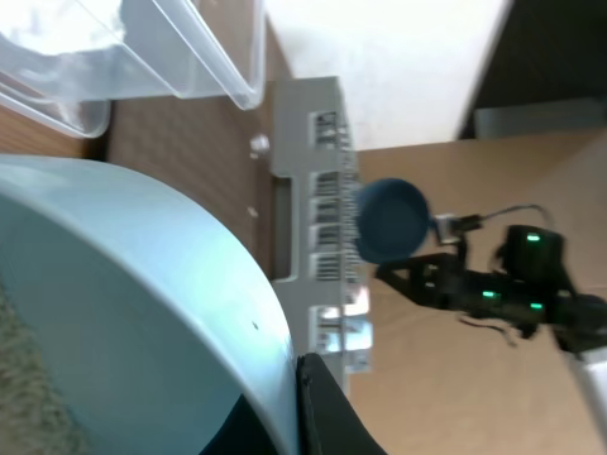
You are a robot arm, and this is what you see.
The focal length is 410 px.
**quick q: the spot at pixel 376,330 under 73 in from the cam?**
yes

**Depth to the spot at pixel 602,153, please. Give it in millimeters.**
1058 mm

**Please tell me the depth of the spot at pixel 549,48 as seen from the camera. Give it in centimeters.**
83.1 cm

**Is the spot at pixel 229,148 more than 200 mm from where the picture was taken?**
yes

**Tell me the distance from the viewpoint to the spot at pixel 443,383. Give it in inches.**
41.7 in

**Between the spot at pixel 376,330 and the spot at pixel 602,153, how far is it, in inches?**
28.7 in

